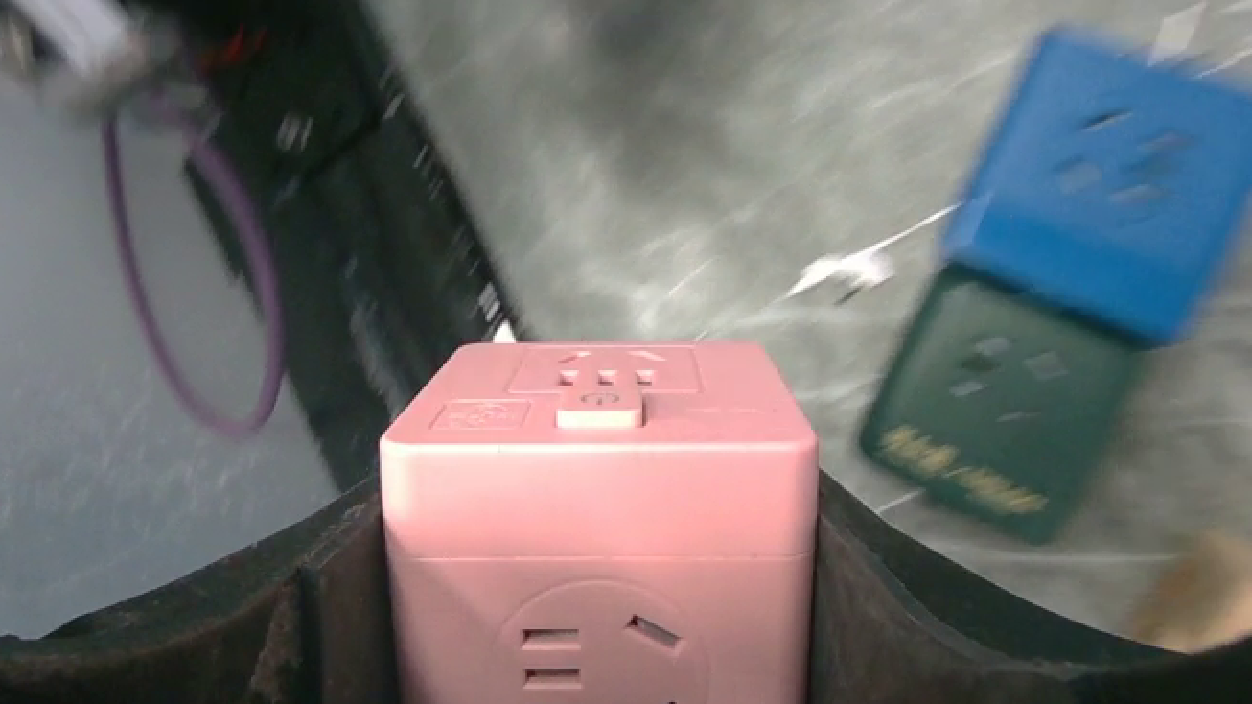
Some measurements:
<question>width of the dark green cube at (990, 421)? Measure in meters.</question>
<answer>0.055</answer>
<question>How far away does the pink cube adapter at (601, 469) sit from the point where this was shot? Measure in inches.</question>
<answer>4.2</answer>
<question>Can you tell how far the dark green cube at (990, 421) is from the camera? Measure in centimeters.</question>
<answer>21.2</answer>
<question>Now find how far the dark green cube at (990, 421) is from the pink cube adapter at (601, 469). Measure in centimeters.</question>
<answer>14.1</answer>
